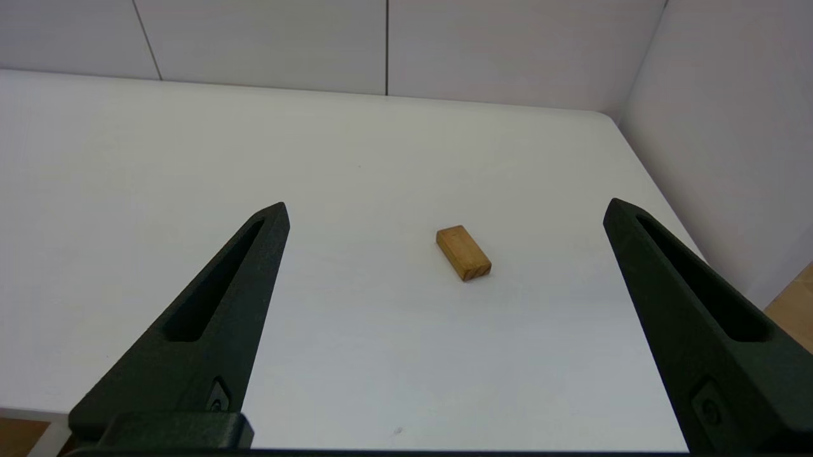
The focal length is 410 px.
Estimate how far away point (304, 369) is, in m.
0.29
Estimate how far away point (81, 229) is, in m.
0.40
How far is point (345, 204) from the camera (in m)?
0.45
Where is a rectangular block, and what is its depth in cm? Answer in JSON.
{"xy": [464, 253], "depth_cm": 36.9}
